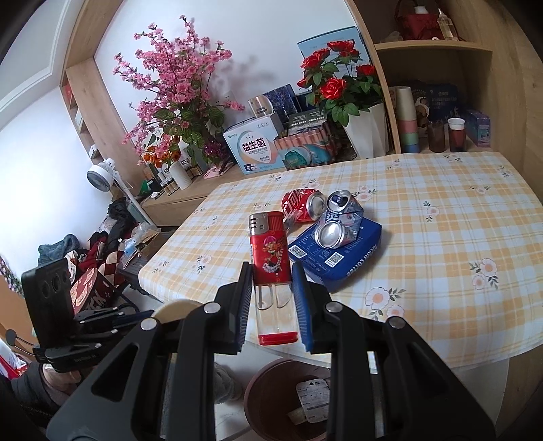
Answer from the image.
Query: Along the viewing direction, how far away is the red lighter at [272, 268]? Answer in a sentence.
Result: It's about 123 millimetres away.
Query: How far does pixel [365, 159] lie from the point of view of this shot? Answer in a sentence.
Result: The camera is 625 millimetres from pixel [365, 159].
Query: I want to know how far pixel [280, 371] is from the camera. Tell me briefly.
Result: Close to 467 millimetres.
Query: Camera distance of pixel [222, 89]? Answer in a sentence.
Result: I'd say 1055 millimetres.
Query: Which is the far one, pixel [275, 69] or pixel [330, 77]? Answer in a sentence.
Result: Pixel [275, 69] is the more distant one.
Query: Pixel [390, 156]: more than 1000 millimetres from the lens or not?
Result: No.
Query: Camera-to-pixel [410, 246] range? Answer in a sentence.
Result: It's roughly 317 millimetres from the lens.
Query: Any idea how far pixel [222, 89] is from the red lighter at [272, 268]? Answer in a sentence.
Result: The distance is about 1259 millimetres.
